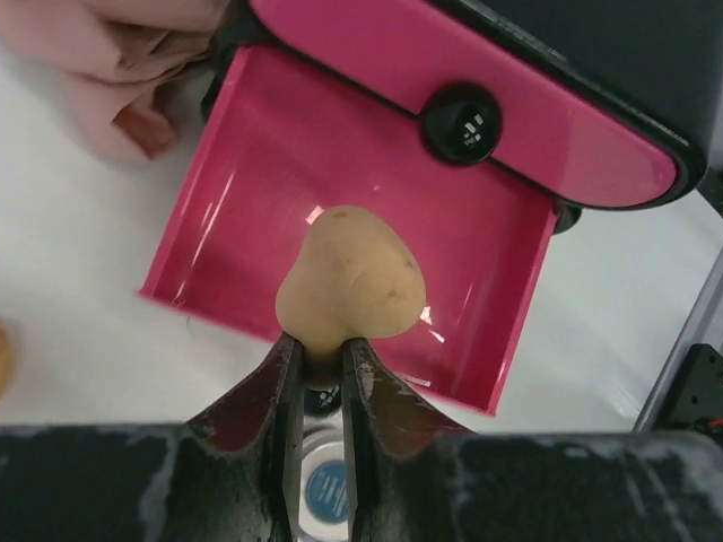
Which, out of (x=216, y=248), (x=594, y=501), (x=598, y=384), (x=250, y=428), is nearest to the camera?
(x=594, y=501)

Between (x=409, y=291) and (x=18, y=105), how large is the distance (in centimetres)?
26.5

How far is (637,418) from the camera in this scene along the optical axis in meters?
0.39

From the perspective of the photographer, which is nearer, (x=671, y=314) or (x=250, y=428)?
(x=250, y=428)

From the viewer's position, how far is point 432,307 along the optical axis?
26.1cm

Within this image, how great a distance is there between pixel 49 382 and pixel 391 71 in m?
0.23

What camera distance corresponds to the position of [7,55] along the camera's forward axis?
25.9 centimetres

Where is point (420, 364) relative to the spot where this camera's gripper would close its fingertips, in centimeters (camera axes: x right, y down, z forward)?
(4.2, 3.0, 10.9)

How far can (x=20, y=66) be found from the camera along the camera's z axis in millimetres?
261

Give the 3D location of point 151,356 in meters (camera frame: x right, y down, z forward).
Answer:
(-0.118, 0.048, 0.267)

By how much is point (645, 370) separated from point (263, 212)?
0.34 m

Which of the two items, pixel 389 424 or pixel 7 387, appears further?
pixel 7 387

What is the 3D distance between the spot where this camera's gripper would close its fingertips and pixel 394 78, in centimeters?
9.9

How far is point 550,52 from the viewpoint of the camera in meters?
0.15

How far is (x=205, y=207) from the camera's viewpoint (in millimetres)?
208

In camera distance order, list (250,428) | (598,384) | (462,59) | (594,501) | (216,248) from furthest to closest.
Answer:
(598,384)
(216,248)
(462,59)
(250,428)
(594,501)

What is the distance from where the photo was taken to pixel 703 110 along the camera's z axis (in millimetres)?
174

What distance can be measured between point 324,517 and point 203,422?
22.3 centimetres

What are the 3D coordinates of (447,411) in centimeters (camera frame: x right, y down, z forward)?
(5.7, 9.4, 33.0)

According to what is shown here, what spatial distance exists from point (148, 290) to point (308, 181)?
0.09 metres

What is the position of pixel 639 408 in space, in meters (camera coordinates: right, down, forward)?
(0.217, 0.107, 0.393)

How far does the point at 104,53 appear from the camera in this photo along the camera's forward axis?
0.21 m

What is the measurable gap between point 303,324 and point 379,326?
1.8 cm

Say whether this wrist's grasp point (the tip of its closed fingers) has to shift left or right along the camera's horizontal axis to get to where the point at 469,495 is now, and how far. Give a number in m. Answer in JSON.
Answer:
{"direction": "right", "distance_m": 0.019}

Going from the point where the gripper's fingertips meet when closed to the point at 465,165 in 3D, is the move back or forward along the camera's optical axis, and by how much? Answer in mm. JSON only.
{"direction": "forward", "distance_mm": 28}

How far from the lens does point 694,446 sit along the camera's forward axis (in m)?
0.04
